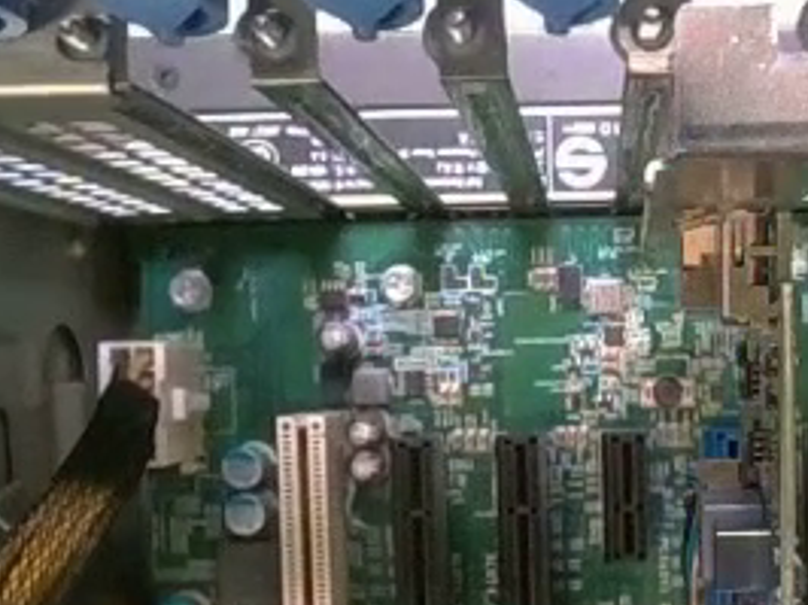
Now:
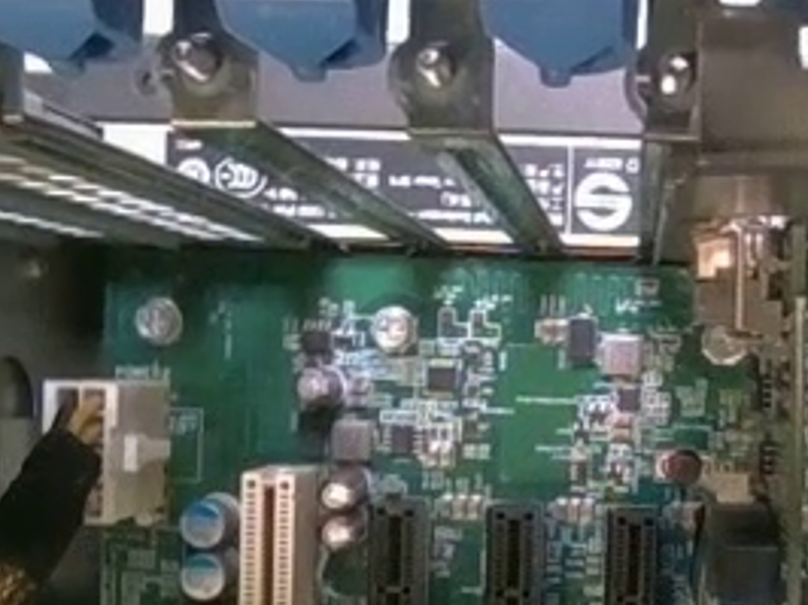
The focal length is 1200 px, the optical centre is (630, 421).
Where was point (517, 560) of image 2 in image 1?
[525, 481]
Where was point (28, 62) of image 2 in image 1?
[133, 39]
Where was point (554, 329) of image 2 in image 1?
[545, 277]
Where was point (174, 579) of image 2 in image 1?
[218, 519]
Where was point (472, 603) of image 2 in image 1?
[486, 525]
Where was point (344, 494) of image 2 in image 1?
[368, 431]
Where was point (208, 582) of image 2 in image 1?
[250, 519]
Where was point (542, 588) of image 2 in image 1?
[547, 507]
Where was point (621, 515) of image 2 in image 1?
[613, 435]
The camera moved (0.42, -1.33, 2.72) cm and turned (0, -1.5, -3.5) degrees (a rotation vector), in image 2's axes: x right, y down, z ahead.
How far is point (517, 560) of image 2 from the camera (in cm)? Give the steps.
Match in image 1: (525, 481)
Lens distortion: small
Without the rotation = (525, 481) rotated by (0, 1.5, 3.5) degrees = (553, 475)
Disparity in y = 475 - 560 = -85 px
Pixels from centre = 475 - 421 = 54 px
Depth = (focal length * move down - pixels from centre * move ahead) / disparity = (1200 * (-1.33) - 54 * 2.72) / (-85) = (-1596 - 146.88) / (-85) = -1742.88 / (-85) = 20.5 cm
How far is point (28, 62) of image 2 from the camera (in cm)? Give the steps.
Match in image 1: (133, 39)
Lens distortion: small
Without the rotation = (133, 39) rotated by (0, 1.5, 3.5) degrees = (193, 14)
Disparity in x = 193 - 28 = 165 px
Pixels from centre = 193 - 630 = -437 px
Depth = (focal length * move right - pixels from centre * move ahead) / disparity = (1200 * 0.42 - (-437) * 2.72) / 165 = (504 - (-1188.64)) / 165 = 1692.64 / 165 = 10.3 cm
